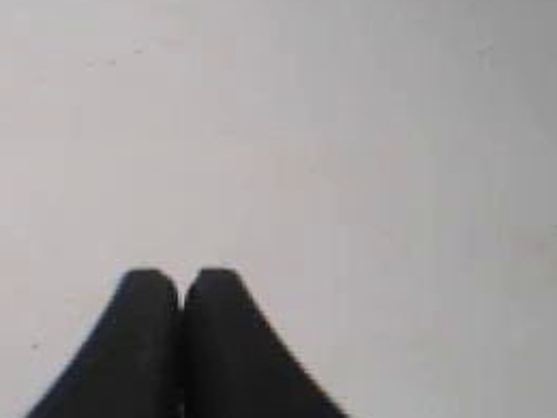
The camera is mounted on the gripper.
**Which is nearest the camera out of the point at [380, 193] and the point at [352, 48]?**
Looks like the point at [380, 193].

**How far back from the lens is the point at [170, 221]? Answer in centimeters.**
40.8 cm or so.

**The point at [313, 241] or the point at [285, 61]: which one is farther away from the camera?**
Farther: the point at [285, 61]

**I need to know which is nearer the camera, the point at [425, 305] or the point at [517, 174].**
It looks like the point at [425, 305] is nearer.

